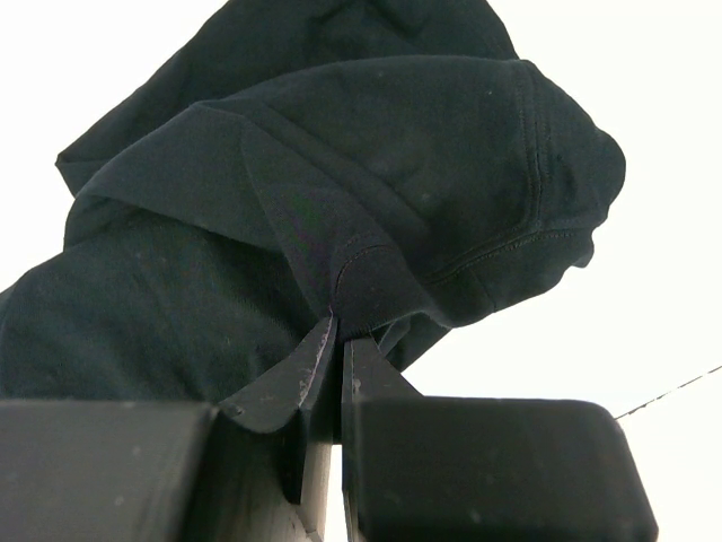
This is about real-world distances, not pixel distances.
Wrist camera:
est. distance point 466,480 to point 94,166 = 28.2 cm
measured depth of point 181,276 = 25.3 cm
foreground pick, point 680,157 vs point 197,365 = point 197,365
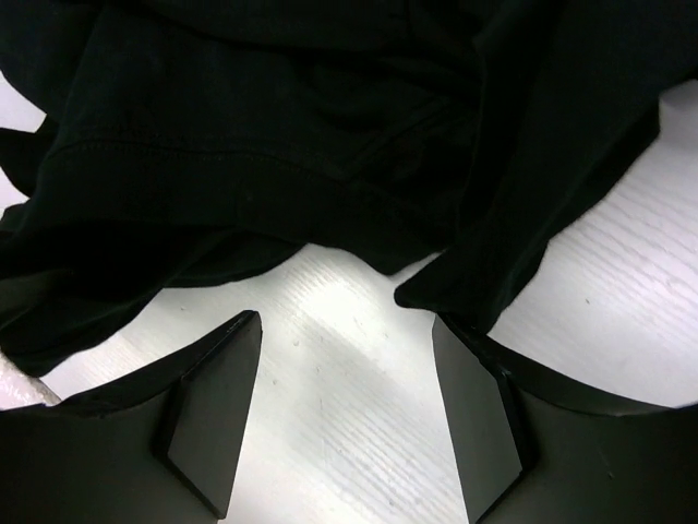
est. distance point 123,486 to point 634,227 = 17.5 cm
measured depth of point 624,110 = 9.4 cm
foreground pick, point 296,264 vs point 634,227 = point 634,227
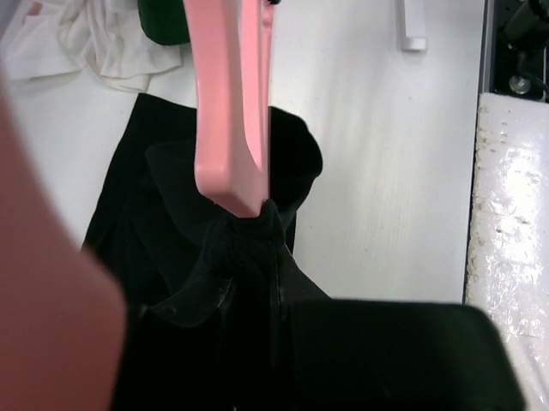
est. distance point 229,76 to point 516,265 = 46.6 cm
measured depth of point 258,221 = 10.7 cm
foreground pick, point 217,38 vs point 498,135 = point 217,38
